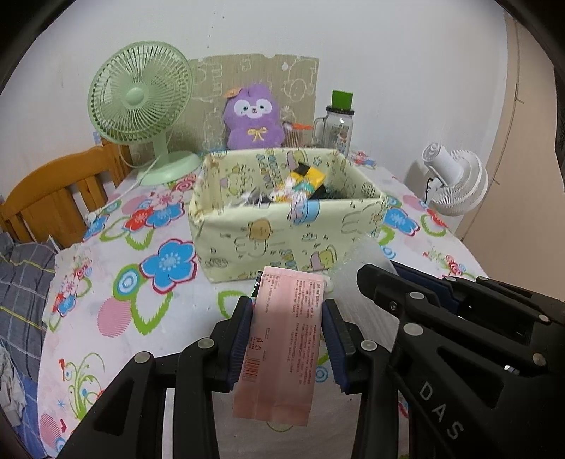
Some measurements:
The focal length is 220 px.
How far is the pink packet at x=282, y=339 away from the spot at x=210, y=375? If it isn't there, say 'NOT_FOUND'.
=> 0.050 m
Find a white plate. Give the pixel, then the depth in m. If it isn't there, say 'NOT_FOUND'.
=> NOT_FOUND
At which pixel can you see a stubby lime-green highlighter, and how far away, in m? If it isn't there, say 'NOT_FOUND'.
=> NOT_FOUND
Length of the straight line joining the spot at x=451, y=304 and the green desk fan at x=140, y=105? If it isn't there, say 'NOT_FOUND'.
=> 0.475 m
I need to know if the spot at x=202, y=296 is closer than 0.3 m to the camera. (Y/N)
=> Y
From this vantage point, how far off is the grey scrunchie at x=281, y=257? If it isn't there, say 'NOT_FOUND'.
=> NOT_FOUND
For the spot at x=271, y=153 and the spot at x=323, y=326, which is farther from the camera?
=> the spot at x=271, y=153
